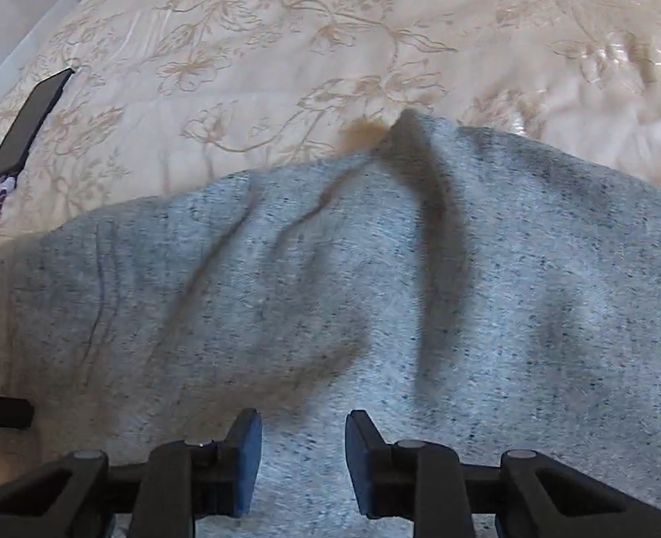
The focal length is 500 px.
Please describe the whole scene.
A speckled grey fabric with several soft folds fills most of the view, lying on a cream or pale pink covering with a floral design. Two dark gripper jaws reach in from the bottom edge with a gap between them. At the left edge there is a slim dark object with a bit of purple below it, and another small black piece lower down.

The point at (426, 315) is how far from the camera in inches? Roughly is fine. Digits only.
8

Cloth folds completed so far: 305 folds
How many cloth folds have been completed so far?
305 folds

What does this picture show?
A black two-fingered gripper is held over a rumpled grey cloth lying on a pale, flowery covering.

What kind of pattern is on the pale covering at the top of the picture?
It has a shiny pattern of flowers, leaves and curling stems.

